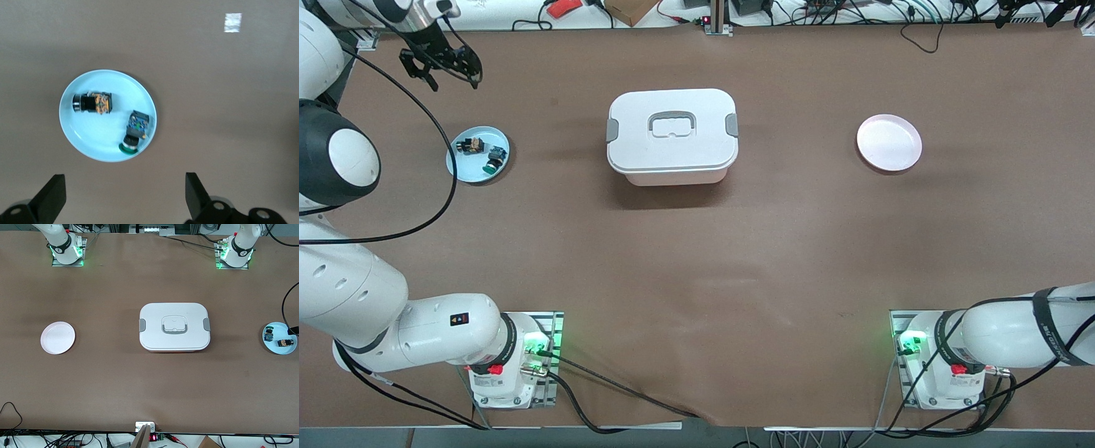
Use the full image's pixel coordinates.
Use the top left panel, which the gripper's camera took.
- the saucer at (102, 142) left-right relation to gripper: Left
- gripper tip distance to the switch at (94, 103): 8.4 in
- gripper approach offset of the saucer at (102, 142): 9.7 in
